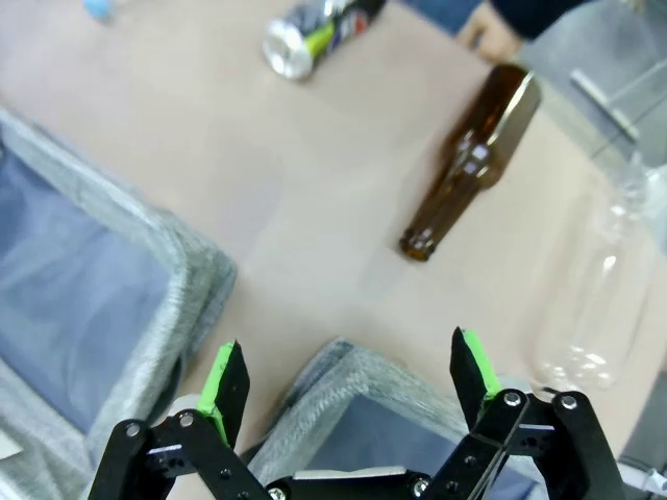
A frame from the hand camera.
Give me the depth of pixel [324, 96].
296 mm

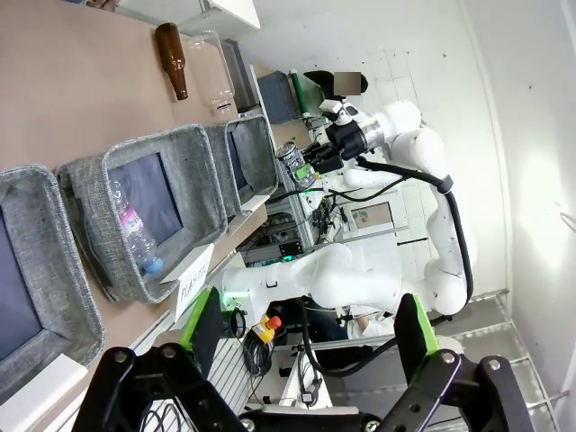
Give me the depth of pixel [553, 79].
1538 mm

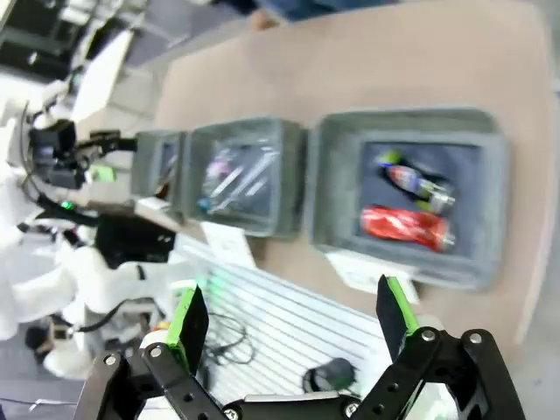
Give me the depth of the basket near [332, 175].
534 mm

